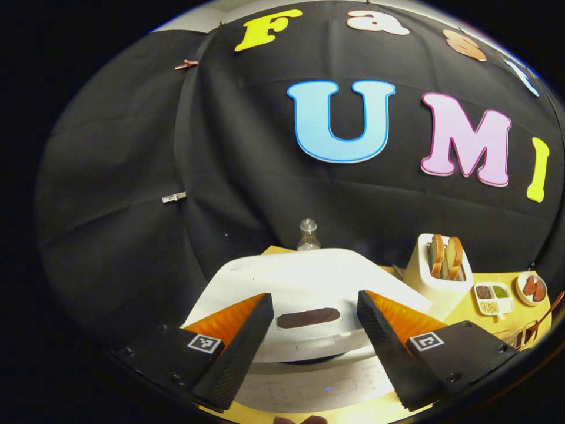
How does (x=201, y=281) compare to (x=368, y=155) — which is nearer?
(x=368, y=155)

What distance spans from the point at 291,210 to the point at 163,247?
0.566m

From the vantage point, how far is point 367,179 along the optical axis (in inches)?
19.37

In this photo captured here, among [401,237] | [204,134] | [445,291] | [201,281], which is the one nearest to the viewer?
[445,291]

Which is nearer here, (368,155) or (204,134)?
(368,155)

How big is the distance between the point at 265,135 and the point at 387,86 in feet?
1.386

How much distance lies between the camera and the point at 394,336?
2.60 inches

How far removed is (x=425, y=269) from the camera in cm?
26.3

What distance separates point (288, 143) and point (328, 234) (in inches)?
14.07

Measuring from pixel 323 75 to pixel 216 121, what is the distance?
0.425m

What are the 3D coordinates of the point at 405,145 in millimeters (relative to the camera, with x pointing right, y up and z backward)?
(333, 214, -409)

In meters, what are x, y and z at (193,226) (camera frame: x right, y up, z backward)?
(-0.404, -0.071, -0.786)

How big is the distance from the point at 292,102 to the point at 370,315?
0.612 meters

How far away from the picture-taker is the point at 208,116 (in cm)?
62.1

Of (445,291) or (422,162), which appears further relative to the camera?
(422,162)

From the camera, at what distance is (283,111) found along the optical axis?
517 millimetres

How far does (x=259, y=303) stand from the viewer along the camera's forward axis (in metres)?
0.128

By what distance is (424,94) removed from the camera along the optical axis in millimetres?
314

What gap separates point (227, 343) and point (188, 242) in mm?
821

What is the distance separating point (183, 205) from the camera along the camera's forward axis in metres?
0.747

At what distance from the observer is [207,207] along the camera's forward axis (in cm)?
77.1

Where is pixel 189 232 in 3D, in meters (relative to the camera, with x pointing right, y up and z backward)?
(-0.429, -0.101, -0.781)

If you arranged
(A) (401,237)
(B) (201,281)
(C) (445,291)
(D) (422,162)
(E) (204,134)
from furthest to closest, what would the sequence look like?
(B) (201,281), (E) (204,134), (A) (401,237), (D) (422,162), (C) (445,291)
